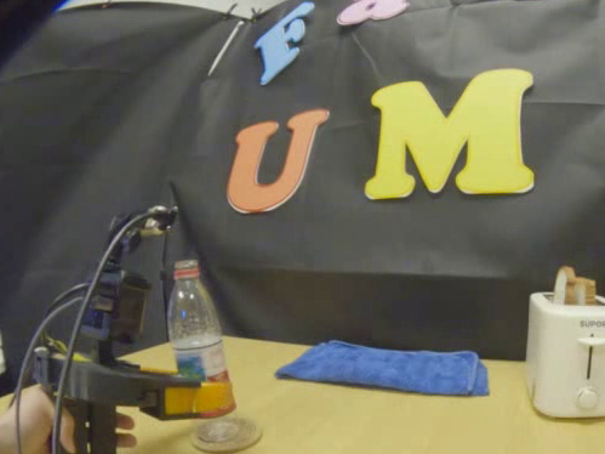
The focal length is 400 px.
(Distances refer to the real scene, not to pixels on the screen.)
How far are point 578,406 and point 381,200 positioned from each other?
599 millimetres

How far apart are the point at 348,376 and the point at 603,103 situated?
711mm

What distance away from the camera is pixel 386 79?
889 mm

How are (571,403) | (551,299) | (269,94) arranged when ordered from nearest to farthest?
(571,403), (551,299), (269,94)

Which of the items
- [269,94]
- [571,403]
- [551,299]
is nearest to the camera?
[571,403]

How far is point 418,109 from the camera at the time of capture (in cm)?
80.1

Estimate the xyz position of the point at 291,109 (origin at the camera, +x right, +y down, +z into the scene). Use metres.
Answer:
(-0.065, -0.378, 1.087)

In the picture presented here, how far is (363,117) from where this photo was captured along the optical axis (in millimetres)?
902

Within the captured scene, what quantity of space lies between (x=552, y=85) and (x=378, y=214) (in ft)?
1.522

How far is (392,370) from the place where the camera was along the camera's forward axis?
22.48 inches

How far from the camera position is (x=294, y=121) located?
1.061 meters

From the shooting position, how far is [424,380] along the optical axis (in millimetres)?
519

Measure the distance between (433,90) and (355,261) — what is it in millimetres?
460

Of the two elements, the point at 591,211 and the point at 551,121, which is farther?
the point at 551,121

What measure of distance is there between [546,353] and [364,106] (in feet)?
2.497

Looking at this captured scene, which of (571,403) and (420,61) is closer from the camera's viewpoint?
(571,403)

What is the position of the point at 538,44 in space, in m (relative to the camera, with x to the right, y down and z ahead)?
(0.419, -0.486, 0.645)

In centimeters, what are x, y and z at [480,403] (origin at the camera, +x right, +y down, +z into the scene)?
(23.0, 27.3, 42.9)

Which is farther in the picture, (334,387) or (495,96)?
(495,96)

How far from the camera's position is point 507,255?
60.7 centimetres

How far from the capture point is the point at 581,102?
0.551 m

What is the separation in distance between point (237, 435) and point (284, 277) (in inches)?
21.59

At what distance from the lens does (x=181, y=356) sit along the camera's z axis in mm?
391
